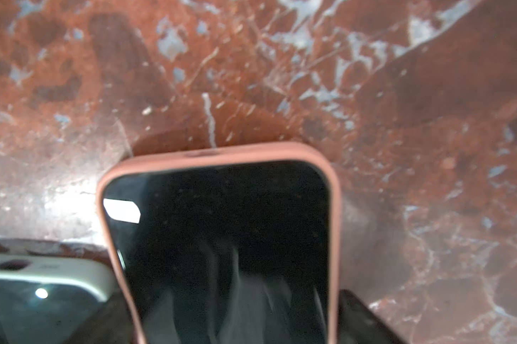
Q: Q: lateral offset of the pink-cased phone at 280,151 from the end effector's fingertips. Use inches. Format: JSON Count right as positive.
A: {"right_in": 0.5}
